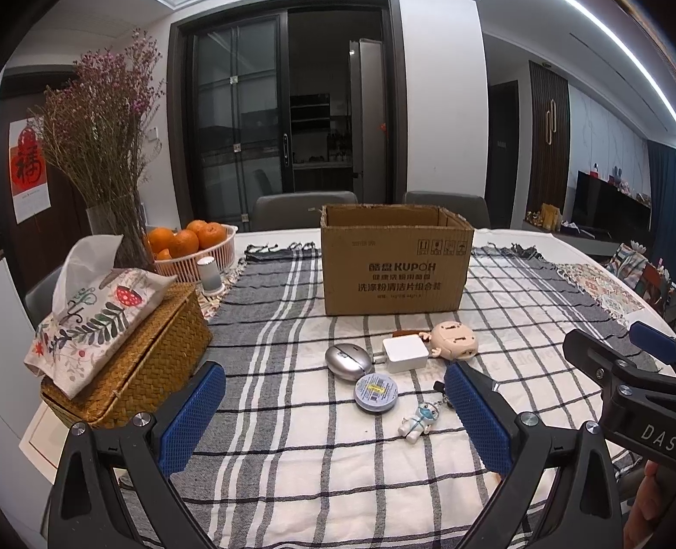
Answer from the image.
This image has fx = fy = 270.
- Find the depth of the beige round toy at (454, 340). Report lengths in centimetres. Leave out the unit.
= 31.4
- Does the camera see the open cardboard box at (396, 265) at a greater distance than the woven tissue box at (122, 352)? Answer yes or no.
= Yes
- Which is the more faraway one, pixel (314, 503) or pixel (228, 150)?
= pixel (228, 150)
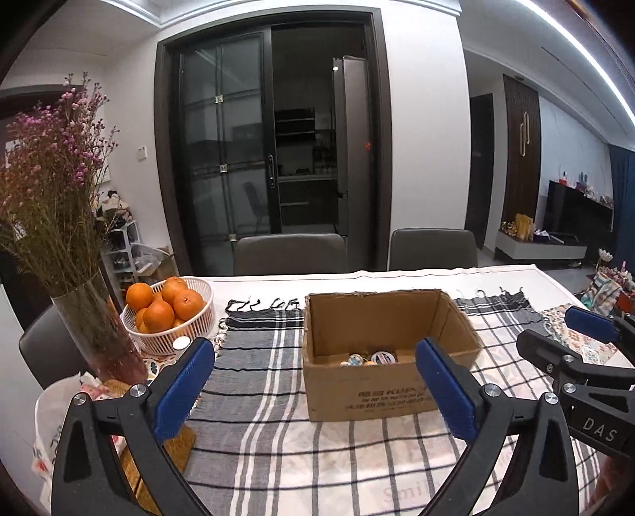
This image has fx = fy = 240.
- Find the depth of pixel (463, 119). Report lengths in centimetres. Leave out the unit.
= 117.3
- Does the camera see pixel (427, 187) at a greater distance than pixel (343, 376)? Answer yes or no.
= Yes
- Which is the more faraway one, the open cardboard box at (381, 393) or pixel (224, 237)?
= pixel (224, 237)
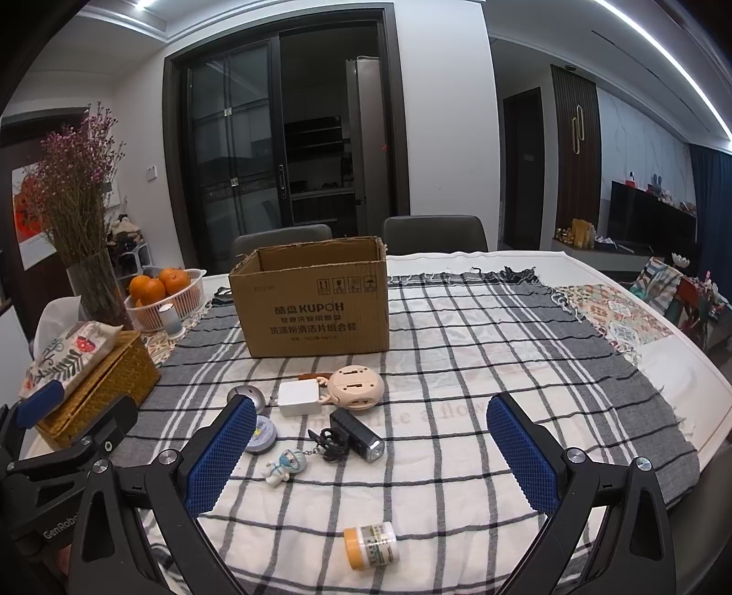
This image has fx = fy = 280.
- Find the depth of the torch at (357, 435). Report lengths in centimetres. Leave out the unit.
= 27.3
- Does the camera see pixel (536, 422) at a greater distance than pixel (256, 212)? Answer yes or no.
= No
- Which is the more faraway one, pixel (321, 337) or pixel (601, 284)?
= pixel (601, 284)
